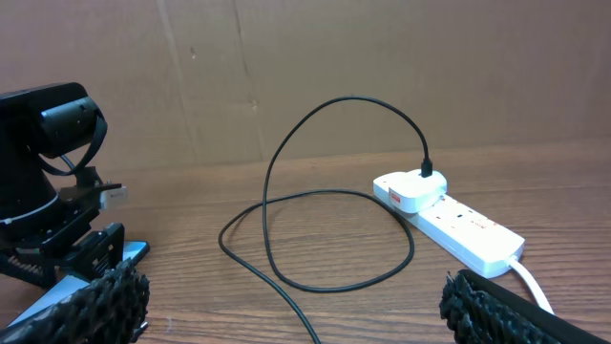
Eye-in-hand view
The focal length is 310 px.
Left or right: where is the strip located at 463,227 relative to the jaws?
Right, that's it.
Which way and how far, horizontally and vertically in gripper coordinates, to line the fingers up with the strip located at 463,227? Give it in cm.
Shift 18 cm to the right and 13 cm down.
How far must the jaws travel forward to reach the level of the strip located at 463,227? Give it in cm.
About 21 cm.
